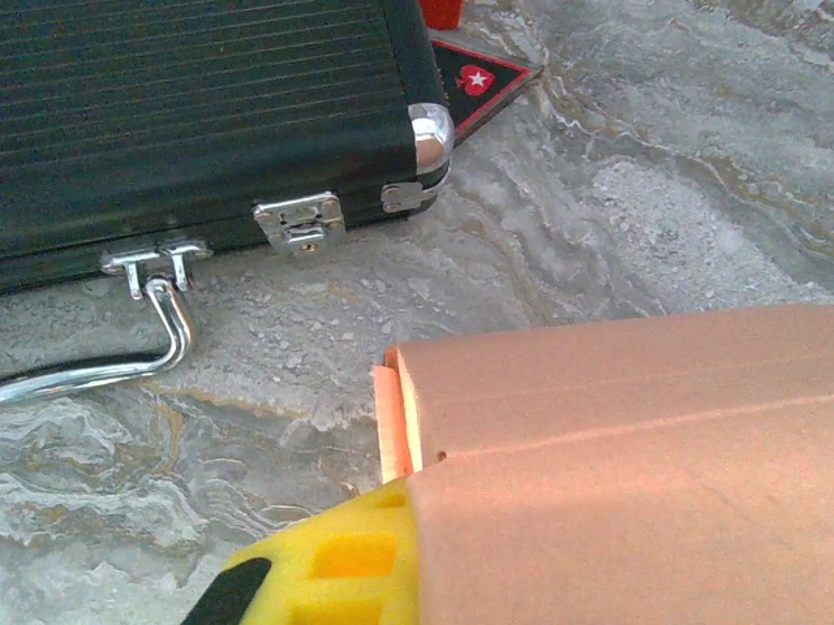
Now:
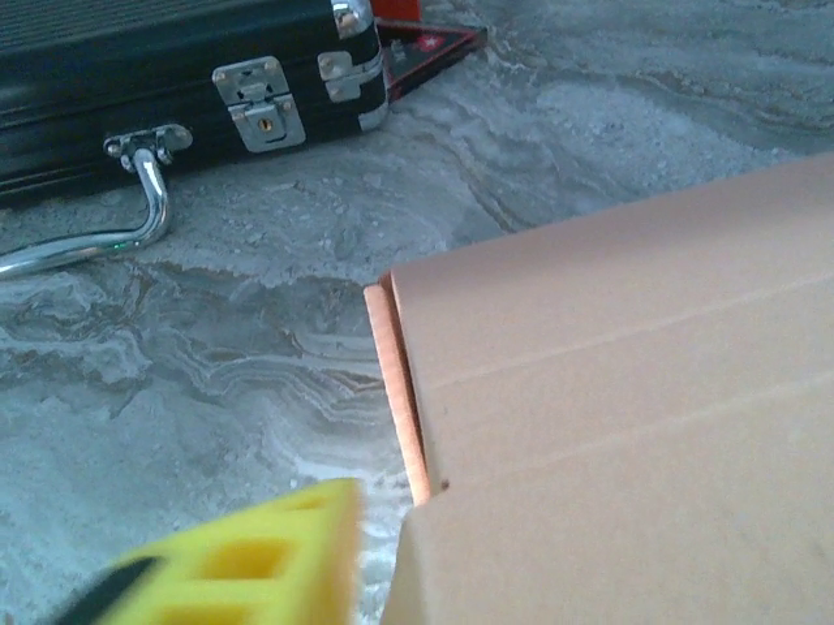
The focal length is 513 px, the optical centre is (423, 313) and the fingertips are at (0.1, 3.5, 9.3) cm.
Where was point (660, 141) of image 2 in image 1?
[711, 260]
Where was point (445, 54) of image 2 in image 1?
[494, 102]
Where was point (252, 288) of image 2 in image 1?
[302, 431]
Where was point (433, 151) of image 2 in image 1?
[483, 250]
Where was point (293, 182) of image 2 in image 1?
[327, 282]
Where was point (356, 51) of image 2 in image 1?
[429, 179]
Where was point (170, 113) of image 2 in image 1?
[190, 236]
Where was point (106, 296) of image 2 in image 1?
[130, 434]
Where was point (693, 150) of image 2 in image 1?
[740, 276]
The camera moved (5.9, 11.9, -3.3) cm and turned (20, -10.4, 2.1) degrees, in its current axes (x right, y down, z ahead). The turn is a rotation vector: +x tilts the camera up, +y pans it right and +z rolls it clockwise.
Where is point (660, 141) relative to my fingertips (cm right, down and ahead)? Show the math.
Match in image 1: (711, 260)
Lens distortion: small
Corrected for the turn = (711, 260) rotated by (-20, 10.4, -2.1) degrees = (859, 433)
Disparity in y = 433 − 141 = 292 px
Pixels from centre = 433 − 313 = 120 px
Depth = (focal length × move down − pixels from centre × move ahead) / disparity = (513 × 11.9 − 120 × (-3.3)) / 292 = (6104.7 − (-396)) / 292 = 6500.7 / 292 = 22.3 cm
Right of the camera ≈ 10.4 cm
Down from the camera ≈ -7.6 cm
Offset = (right, down, depth) − fingertips = (10.4, -7.6, 22.3) − (0.1, 3.5, 9.3) = (10.3, -11.1, 13.0) cm
Is that point where the fingertips would close? no
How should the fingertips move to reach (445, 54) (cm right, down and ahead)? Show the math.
Match in image 1: (494, 102)
Lens distortion: small
Corrected for the turn = (494, 102) rotated by (-20, 10.4, -2.1) degrees = (579, 284)
Disparity in y = 284 − 54 = 230 px
Pixels from centre = 284 − 313 = -29 px
Depth = (focal length × move down − pixels from centre × move ahead) / disparity = (513 × 11.9 − (-29) × (-3.3)) / 230 = (6104.7 − 95.7) / 230 = 6009 / 230 = 26.1 cm
Right of the camera = (x − centre x) × depth / focal length = (445 − 423) × 26.1 / 513 = 1.1 cm
Down from the camera = (y − centre y) × depth / focal length = (54 − 313) × 26.1 / 513 = -13.2 cm
Offset = (right, down, depth) − fingertips = (1.1, -13.2, 26.1) − (0.1, 3.5, 9.3) = (1.0, -16.7, 16.8) cm
Is that point where the fingertips would close? no
